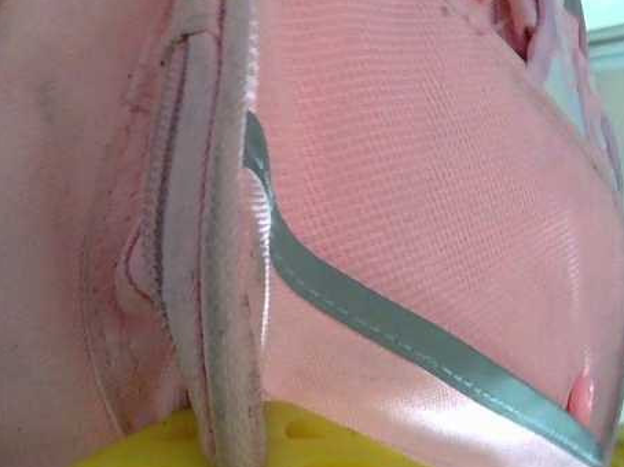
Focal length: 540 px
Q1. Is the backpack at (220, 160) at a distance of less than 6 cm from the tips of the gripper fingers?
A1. yes

